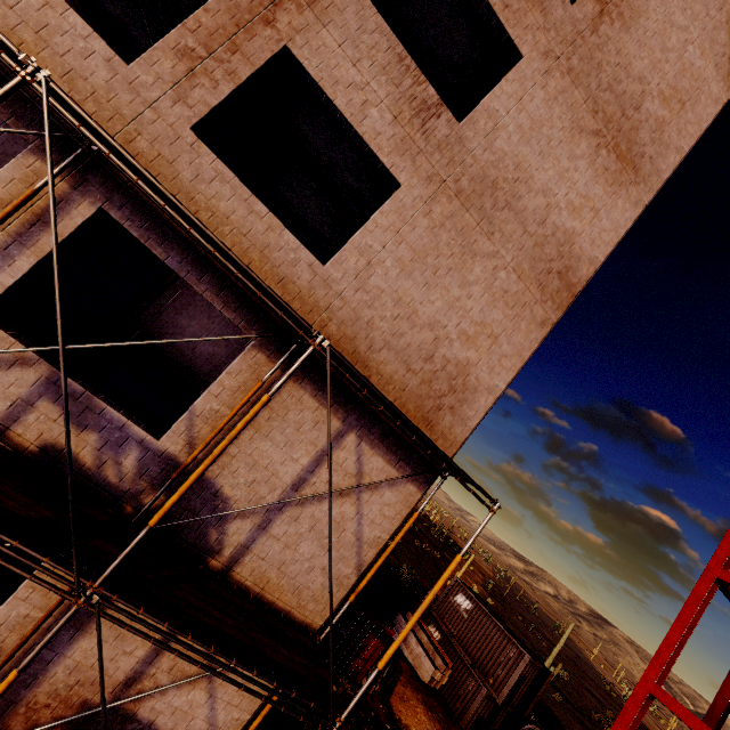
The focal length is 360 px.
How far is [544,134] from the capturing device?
7859 mm

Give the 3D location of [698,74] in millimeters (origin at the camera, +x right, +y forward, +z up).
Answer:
(8455, 9250, 7357)

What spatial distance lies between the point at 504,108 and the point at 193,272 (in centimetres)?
696

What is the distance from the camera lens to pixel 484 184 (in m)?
7.47

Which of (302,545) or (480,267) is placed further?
(480,267)

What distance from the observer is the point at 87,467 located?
558 cm

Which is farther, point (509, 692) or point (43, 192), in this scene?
point (509, 692)

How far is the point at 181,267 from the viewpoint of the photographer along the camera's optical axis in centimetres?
580

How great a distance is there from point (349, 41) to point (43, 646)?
9.68 metres

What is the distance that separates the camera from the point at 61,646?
564 centimetres

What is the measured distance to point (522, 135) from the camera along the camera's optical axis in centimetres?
768

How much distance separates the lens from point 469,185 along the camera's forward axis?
7.36 meters

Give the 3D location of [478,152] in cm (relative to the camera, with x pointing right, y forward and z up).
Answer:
(229, 737, 430)

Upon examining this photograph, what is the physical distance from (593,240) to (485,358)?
4.00m

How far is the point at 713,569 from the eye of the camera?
11445 millimetres

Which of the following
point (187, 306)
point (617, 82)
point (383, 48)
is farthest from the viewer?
point (187, 306)

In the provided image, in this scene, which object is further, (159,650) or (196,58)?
(159,650)

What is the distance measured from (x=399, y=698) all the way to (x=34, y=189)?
850 inches

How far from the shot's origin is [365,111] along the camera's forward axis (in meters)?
6.57

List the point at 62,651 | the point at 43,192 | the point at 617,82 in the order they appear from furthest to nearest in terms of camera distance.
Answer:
the point at 617,82, the point at 62,651, the point at 43,192

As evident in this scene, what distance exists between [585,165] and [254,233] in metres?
7.56

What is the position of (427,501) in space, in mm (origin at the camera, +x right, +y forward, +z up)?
(1240, 7281, -2719)

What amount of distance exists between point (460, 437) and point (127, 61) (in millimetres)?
15693
